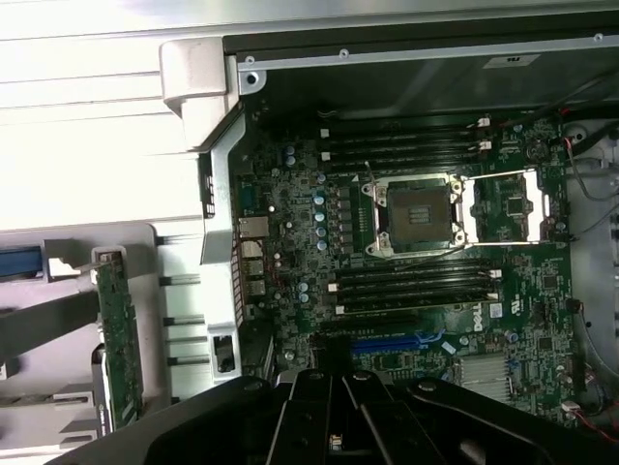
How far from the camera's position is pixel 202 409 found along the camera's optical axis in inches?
3.65

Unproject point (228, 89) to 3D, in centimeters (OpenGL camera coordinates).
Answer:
(-4.2, 7.8, -20.0)

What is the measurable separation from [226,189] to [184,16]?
242 mm

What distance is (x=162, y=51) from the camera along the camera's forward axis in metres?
0.200

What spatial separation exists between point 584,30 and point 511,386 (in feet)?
0.972

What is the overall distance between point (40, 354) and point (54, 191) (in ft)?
0.517

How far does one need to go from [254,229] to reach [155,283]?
0.404 ft

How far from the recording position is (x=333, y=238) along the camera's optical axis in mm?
349

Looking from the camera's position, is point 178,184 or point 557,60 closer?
point 557,60

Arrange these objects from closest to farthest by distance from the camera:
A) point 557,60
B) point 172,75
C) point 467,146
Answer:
point 172,75 < point 557,60 < point 467,146

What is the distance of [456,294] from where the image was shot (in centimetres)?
35.0

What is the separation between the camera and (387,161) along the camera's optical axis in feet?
1.140

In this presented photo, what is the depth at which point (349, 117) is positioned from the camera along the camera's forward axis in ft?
1.106

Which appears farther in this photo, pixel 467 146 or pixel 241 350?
pixel 467 146

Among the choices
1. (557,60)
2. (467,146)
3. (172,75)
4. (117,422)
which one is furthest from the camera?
(467,146)

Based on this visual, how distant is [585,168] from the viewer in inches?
14.47

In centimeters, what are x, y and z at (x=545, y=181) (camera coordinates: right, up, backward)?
(22.2, 5.2, -35.3)

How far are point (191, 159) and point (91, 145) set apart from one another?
0.321ft

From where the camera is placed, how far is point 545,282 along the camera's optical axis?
354mm

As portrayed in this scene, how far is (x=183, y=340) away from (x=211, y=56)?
27.0 centimetres

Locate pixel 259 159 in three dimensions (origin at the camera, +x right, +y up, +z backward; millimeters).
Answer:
(-44, 71, -346)

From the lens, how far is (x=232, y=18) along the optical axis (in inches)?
14.08
